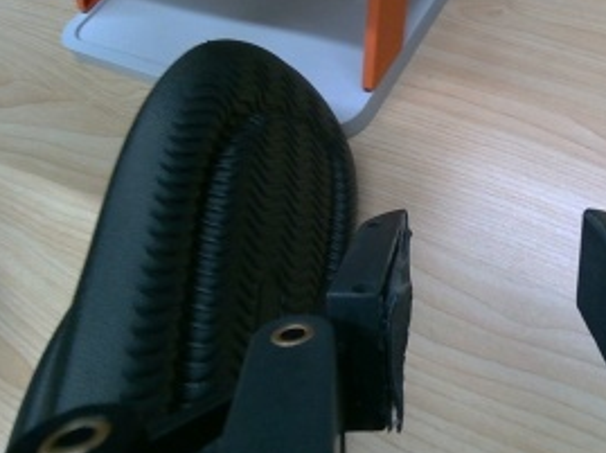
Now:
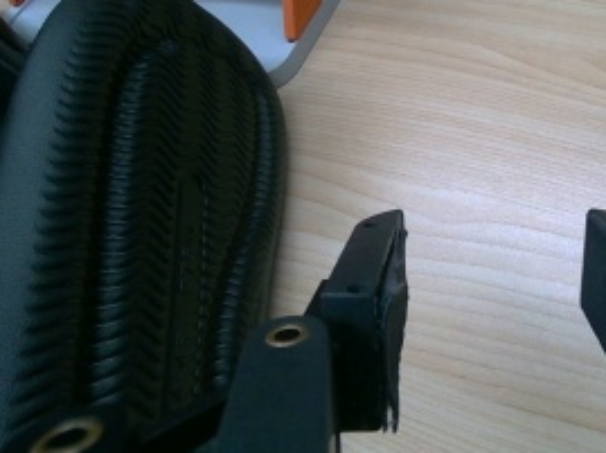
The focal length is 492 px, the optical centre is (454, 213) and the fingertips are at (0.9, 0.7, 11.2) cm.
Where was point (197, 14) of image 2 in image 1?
[282, 77]
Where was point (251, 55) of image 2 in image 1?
[329, 113]
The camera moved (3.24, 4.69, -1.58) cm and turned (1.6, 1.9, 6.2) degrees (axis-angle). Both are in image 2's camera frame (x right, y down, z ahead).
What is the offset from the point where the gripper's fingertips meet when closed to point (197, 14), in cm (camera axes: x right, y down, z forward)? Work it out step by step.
Same point in image 1: (282, 77)
Lens distortion: small
Corrected for the turn = (282, 77) rotated by (-1.6, -1.9, -6.2) degrees = (252, 110)
Shift in y = 110 - 14 = 96 px
Pixels from centre = 110 - 213 = -103 px
Depth = (focal length * move down - pixels from centre * move ahead) / shift = (492 * 4.69 - (-103) * (-1.58)) / 96 = (2307.48 - 162.74) / 96 = 2144.74 / 96 = 22.3 cm
Right of the camera ≈ -11.7 cm
Down from the camera ≈ -9.2 cm
Offset = (right, down, depth) - fingertips = (-11.7, -9.2, 22.3) - (0.9, 0.7, 11.2) = (-12.6, -9.9, 11.1) cm
Would closing now pinch that exact spot? no
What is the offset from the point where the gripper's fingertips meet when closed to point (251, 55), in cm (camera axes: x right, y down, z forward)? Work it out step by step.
Same point in image 1: (329, 113)
Lens distortion: small
Corrected for the turn = (329, 113) rotated by (-1.6, -1.9, -6.2) degrees = (303, 141)
Shift in y = 141 - 55 = 86 px
Pixels from centre = 141 - 213 = -72 px
Depth = (focal length * move down - pixels from centre * move ahead) / shift = (492 * 4.69 - (-72) * (-1.58)) / 86 = (2307.48 - 113.76) / 86 = 2193.72 / 86 = 25.5 cm
Right of the camera ≈ -10.7 cm
Down from the camera ≈ -8.3 cm
Offset = (right, down, depth) - fingertips = (-10.7, -8.3, 25.5) - (0.9, 0.7, 11.2) = (-11.6, -9.0, 14.3) cm
Would closing now pinch that exact spot? no
